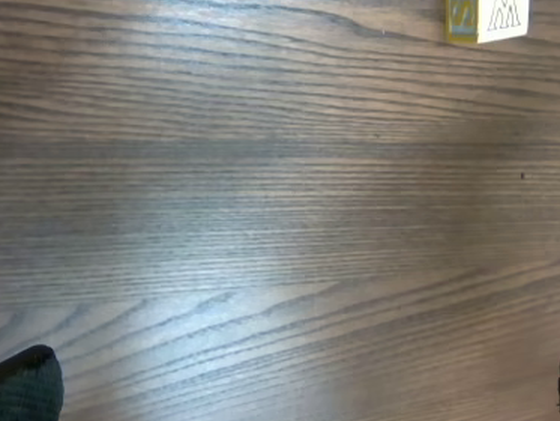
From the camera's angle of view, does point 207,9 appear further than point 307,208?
No

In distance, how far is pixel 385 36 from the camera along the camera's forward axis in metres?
0.258

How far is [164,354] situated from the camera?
0.973 ft

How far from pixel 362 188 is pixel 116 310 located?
15.6 cm

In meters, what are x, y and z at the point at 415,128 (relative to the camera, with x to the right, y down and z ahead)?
(0.080, -0.048, 0.284)

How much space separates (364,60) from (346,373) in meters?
0.212

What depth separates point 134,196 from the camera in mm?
256

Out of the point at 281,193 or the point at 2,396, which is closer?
the point at 2,396

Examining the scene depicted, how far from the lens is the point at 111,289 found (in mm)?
272

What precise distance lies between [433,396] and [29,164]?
0.323 m

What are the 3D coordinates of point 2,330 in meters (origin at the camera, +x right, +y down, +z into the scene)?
(-0.146, 0.063, 0.264)

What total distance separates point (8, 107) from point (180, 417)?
0.689 feet

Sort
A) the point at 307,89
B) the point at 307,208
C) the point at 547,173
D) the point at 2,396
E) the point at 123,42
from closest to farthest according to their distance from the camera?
the point at 2,396 < the point at 123,42 < the point at 307,89 < the point at 307,208 < the point at 547,173

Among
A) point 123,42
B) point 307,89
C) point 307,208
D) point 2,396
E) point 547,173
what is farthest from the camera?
point 547,173

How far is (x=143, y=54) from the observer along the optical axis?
23.1cm

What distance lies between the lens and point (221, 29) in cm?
23.6

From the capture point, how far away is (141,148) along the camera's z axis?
0.247m

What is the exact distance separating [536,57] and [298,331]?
227mm

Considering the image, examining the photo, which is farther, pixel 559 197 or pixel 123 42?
pixel 559 197

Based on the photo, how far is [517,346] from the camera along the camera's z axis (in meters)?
0.382

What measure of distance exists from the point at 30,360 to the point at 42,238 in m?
0.180

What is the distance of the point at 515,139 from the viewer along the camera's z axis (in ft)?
1.005

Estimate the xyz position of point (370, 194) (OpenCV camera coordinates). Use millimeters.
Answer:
(55, -10, 293)
